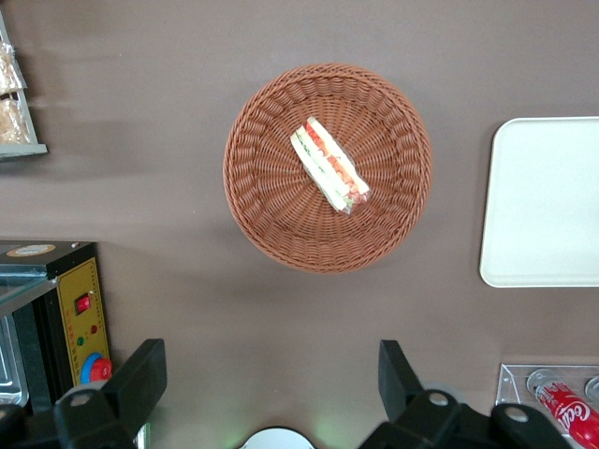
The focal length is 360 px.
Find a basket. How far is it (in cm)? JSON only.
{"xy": [271, 215], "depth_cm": 57.2}
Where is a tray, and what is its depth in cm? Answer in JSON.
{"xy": [543, 201], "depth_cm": 56.0}
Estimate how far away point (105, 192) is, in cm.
58.4
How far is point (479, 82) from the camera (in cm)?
52.3
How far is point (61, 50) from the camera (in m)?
0.534
